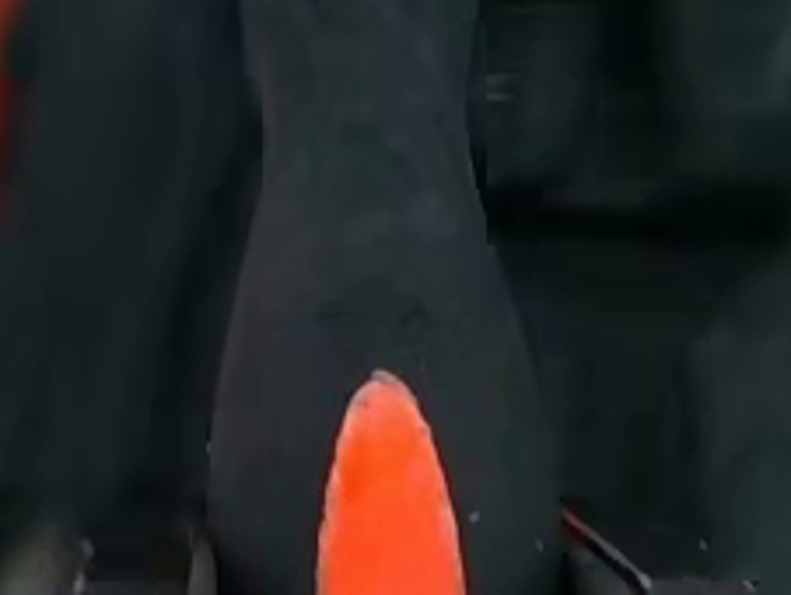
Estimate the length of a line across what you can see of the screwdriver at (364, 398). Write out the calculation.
Real span ~ 2.0 cm
Edges: (218, 404), (537, 393)
Span in the image = sqrt((537 - 218)**2 + (404 - 393)**2) = 319 px
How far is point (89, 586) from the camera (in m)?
0.07
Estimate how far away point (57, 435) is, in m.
0.17
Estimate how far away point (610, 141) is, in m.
0.19
